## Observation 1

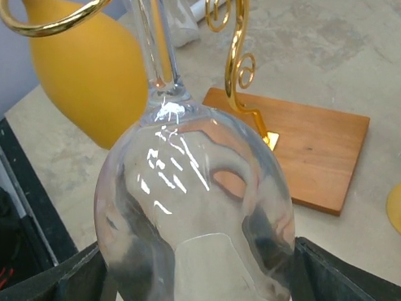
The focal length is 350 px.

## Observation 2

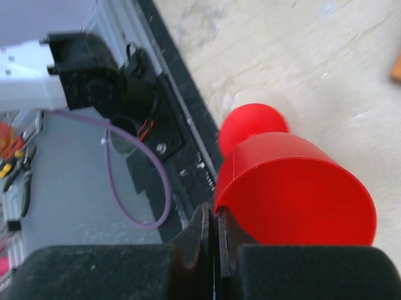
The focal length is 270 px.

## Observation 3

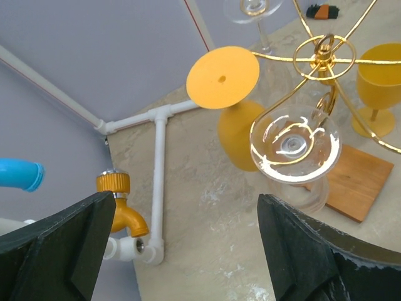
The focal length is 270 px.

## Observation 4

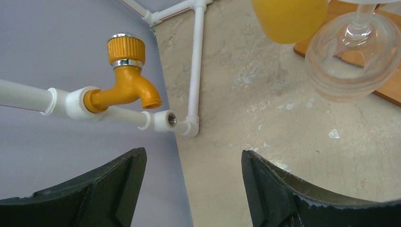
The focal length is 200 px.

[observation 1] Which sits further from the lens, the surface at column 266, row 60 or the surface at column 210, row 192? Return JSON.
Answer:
{"answer": "surface at column 266, row 60"}
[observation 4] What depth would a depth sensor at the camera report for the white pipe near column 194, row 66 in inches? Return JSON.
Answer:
{"answer_in": 20.2}
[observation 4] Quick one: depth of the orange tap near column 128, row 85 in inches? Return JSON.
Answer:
{"answer_in": 8.0}
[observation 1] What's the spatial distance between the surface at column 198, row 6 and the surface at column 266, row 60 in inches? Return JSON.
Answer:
{"answer_in": 6.0}
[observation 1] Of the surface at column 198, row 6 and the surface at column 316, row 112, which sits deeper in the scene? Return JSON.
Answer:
{"answer": "surface at column 198, row 6"}
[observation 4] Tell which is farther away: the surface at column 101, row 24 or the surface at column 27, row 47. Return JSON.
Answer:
{"answer": "surface at column 101, row 24"}
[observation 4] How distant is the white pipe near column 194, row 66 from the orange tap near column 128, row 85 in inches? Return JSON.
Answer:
{"answer_in": 12.9}
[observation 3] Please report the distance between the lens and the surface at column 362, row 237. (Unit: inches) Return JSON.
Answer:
{"answer_in": 17.9}
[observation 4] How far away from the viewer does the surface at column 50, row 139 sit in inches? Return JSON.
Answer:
{"answer_in": 12.2}
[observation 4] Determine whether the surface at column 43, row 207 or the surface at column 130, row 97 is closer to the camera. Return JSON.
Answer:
{"answer": "surface at column 43, row 207"}
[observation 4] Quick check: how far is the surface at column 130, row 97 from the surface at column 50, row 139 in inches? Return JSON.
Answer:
{"answer_in": 7.8}
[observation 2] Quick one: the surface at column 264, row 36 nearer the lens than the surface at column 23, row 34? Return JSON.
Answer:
{"answer": true}
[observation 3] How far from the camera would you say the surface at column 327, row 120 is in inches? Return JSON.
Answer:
{"answer_in": 8.4}
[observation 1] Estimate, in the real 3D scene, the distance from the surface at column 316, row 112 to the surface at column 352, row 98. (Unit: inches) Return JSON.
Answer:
{"answer_in": 2.2}
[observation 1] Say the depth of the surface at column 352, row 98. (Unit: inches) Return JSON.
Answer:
{"answer_in": 17.4}
